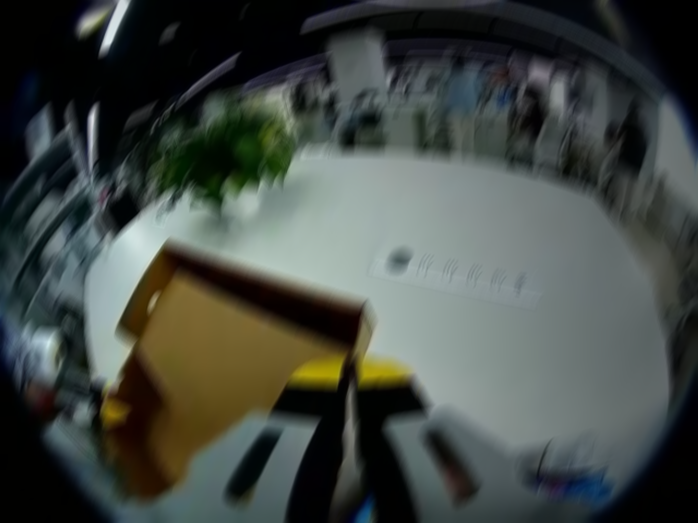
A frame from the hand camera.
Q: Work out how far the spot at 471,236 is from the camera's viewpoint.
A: About 15.8 in
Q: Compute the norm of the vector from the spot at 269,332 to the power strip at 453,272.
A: About 11.4 in
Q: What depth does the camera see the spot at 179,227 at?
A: About 26.8 in
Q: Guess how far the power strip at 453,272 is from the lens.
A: About 13.6 in
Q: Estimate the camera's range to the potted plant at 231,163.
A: About 17.5 in
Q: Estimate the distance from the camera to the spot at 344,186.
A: About 25.0 in
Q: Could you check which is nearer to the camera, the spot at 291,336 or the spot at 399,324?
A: The spot at 291,336
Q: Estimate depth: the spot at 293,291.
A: About 6.4 in
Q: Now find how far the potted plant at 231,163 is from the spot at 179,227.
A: About 17.5 in
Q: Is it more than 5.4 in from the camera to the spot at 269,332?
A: Yes
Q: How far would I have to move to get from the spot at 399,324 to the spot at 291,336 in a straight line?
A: About 6.5 in
